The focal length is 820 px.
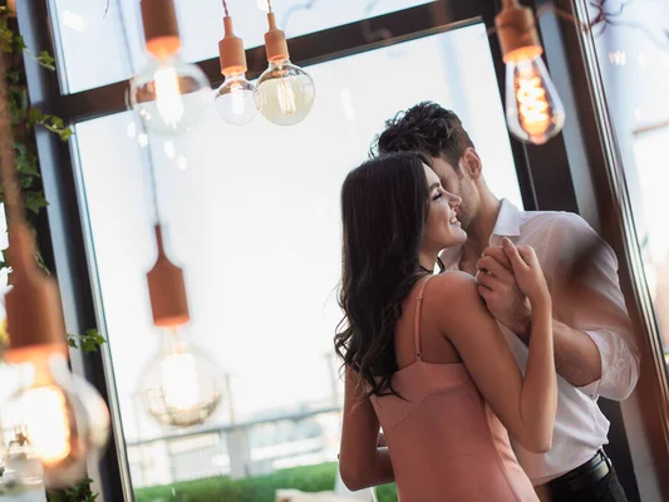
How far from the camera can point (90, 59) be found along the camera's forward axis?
233cm

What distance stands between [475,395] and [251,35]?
4.63 feet

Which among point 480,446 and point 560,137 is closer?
point 560,137

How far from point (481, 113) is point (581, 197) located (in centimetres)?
155

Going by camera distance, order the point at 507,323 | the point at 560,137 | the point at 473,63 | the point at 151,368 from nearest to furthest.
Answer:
the point at 560,137 < the point at 151,368 < the point at 507,323 < the point at 473,63

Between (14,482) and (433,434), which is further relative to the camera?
(14,482)

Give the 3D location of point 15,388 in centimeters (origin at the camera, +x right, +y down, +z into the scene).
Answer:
(-35, 15, 89)

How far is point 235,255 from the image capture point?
2.23m

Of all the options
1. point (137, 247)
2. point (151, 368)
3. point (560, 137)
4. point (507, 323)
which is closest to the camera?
point (560, 137)

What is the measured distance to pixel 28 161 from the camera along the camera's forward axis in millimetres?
2206

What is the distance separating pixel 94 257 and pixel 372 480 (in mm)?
1308

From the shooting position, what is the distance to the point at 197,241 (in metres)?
2.26

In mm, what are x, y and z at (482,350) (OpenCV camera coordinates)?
(188, 127, 1037)

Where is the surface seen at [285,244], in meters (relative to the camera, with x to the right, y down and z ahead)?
(-0.13, -0.02, 2.19)

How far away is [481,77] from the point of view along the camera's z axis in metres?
2.02

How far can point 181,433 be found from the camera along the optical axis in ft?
7.31

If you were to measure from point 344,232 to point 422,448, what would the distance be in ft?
1.11

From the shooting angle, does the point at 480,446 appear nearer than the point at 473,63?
Yes

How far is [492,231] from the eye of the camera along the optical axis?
153cm

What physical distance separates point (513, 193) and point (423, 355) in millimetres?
952

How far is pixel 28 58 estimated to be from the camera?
89.2 inches

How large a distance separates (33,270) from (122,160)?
5.39 ft

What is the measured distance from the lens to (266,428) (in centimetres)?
220
